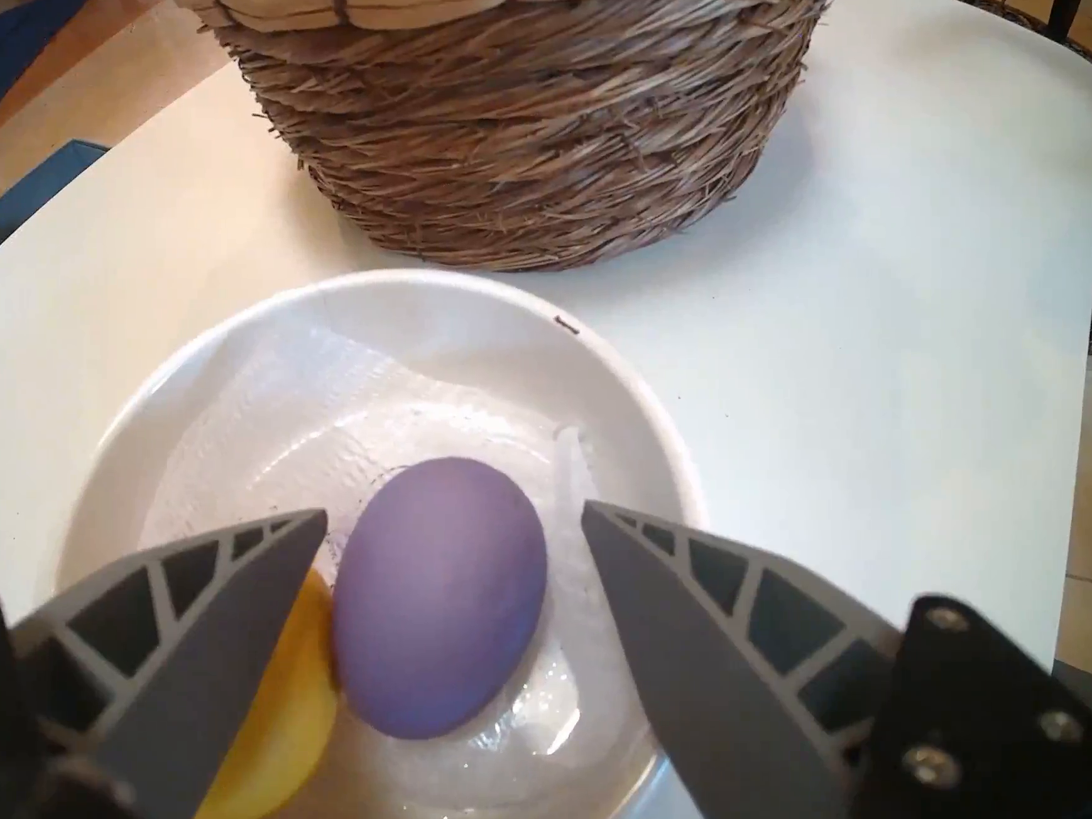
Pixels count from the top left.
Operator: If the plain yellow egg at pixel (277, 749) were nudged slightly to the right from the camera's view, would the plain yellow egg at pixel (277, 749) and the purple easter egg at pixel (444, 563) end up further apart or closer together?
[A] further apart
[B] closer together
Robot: B
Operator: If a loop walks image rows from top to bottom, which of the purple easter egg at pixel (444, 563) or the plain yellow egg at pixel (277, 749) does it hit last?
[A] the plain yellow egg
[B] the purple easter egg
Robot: A
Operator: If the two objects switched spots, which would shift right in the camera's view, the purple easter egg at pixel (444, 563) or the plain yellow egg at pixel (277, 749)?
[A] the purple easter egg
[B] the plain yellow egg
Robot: B
